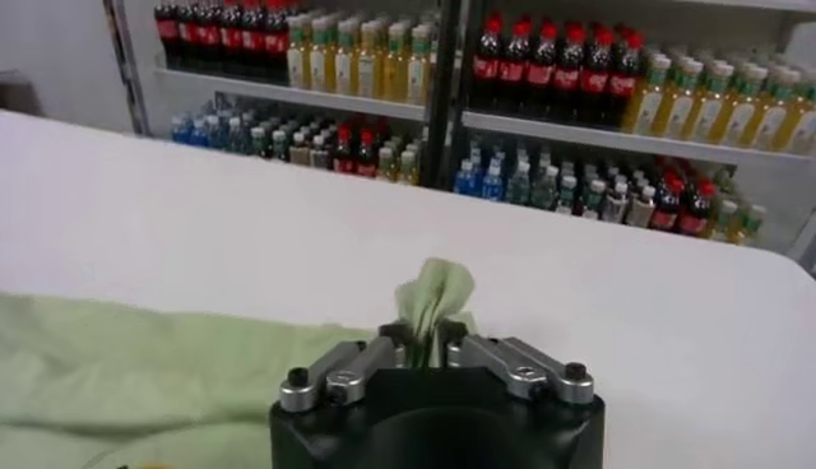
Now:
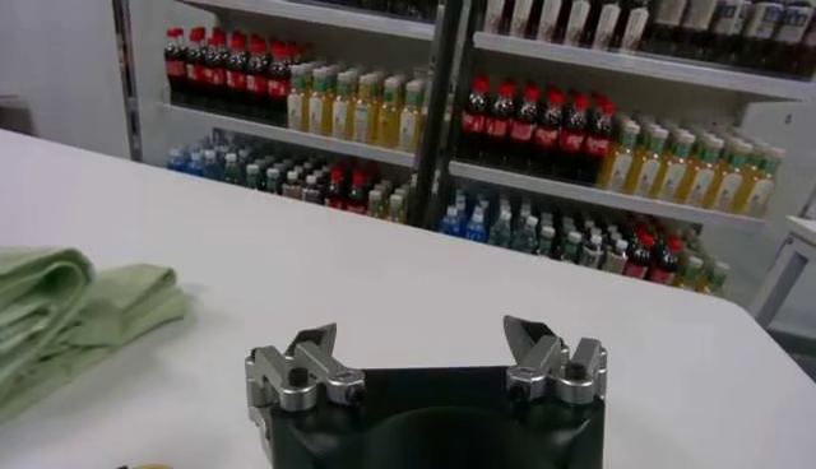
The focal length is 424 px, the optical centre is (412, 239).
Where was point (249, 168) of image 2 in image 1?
[254, 132]
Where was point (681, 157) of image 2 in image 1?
[717, 92]
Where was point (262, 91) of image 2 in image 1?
[259, 48]
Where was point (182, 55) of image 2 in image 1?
[173, 14]
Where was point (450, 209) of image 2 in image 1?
[465, 163]
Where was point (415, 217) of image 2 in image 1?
[428, 173]
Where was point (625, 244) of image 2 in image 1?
[652, 190]
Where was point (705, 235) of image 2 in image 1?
[740, 176]
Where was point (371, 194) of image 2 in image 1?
[381, 152]
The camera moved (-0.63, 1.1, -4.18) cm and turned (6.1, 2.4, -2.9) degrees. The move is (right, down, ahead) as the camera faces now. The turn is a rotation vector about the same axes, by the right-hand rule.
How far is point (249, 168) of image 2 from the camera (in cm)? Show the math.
In image 1: (254, 132)
Lens distortion: small
Without the rotation = (254, 132) rotated by (-6.1, -2.4, 2.9) degrees = (242, 169)
Shift in x = 242 - 249 = -7 px, too small to triangulate
Estimated depth: about 141.1 cm
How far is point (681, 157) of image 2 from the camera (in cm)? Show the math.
In image 1: (717, 92)
Lens distortion: small
Without the rotation = (717, 92) rotated by (-6.1, -2.4, 2.9) degrees = (688, 158)
Shift in x = 688 - 681 = 7 px, too small to triangulate
Estimated depth: about 114.5 cm
